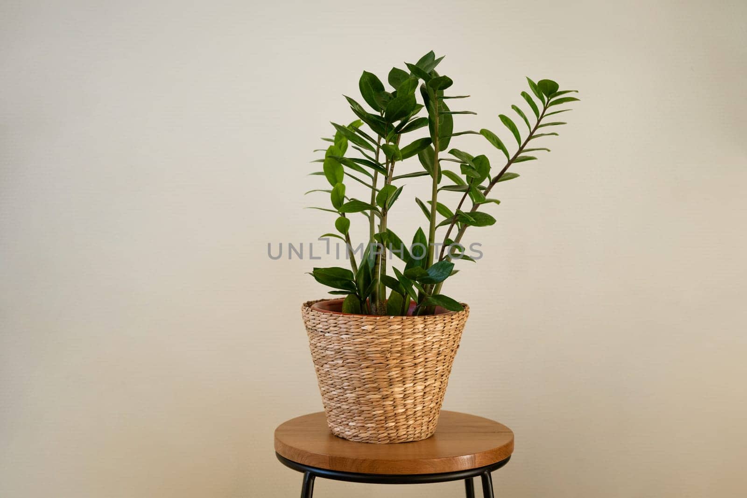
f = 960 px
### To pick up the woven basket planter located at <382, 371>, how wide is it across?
0.6 ft

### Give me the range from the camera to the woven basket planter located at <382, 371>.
4.1 ft

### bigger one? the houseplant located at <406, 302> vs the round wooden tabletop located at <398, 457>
the houseplant

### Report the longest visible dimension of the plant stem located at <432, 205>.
1.0 ft

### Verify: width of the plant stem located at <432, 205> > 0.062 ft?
no

